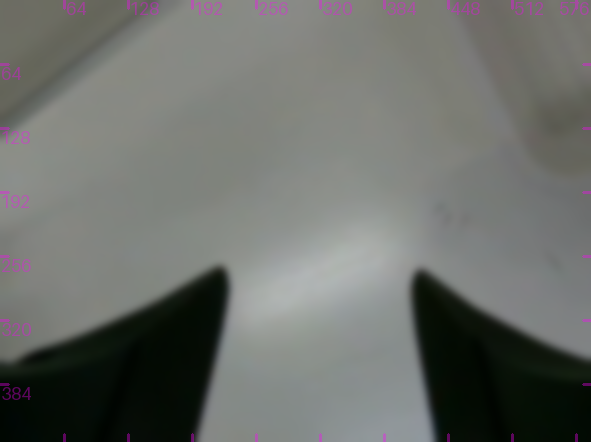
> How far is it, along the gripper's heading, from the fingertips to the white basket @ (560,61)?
About 22.9 centimeters along the axis.
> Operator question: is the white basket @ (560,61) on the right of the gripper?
yes
